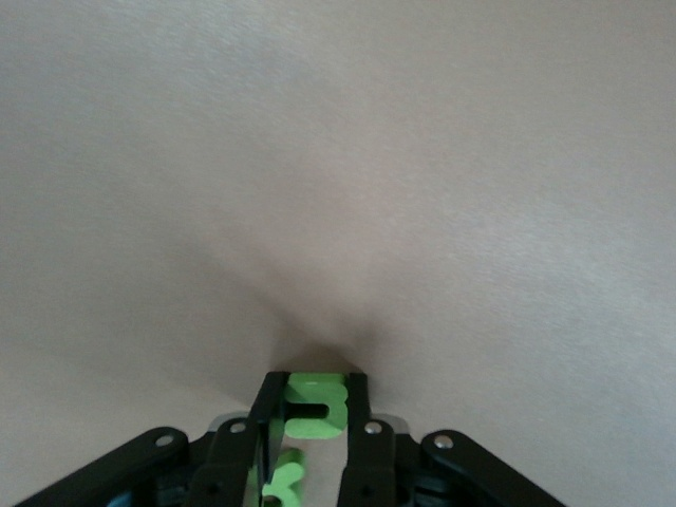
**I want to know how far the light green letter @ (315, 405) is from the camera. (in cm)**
approx. 15.3 cm

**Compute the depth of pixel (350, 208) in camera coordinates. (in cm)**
approx. 14.4 cm

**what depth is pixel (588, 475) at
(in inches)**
approx. 6.3 in

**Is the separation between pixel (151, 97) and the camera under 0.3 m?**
yes

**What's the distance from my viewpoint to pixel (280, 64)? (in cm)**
approx. 13.6 cm

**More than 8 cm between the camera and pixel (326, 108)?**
yes

